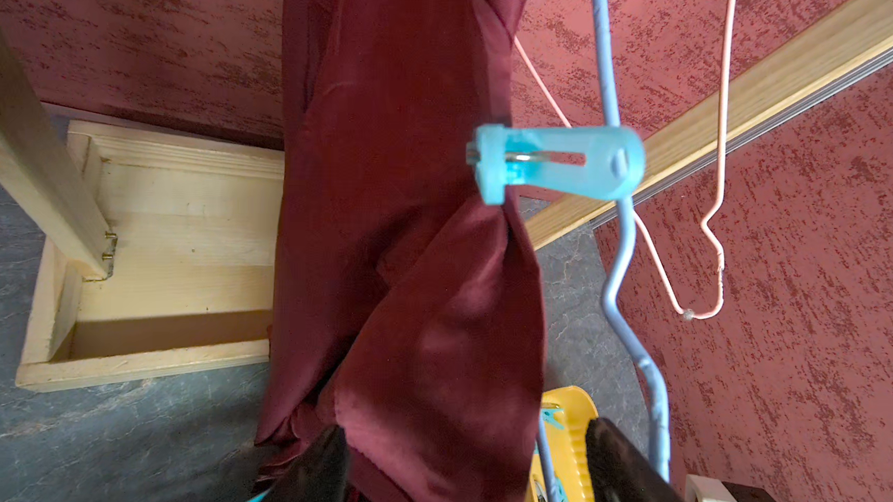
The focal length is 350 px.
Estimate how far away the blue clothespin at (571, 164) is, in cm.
9.9
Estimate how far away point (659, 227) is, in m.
0.78
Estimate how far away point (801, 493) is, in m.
0.56
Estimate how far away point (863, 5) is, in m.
0.27
